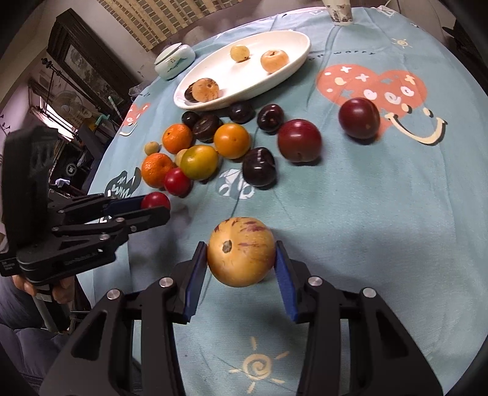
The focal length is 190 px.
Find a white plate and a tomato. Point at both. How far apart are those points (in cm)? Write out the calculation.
White plate: at (244, 80), depth ≈ 25.7 cm
Tomato: at (177, 183), depth ≈ 20.3 cm
Difference across the image ≈ 18.9 cm
Depth difference = 25.7 - 20.3 = 5.4 cm
Straight-line distance = √(difference across the image² + depth difference²) = √(18.9² + 5.4²) = 19.7 cm
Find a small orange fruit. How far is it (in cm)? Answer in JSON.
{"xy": [178, 136], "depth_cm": 23.3}
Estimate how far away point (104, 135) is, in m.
2.37
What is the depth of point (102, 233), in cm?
10.2
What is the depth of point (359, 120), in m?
0.12
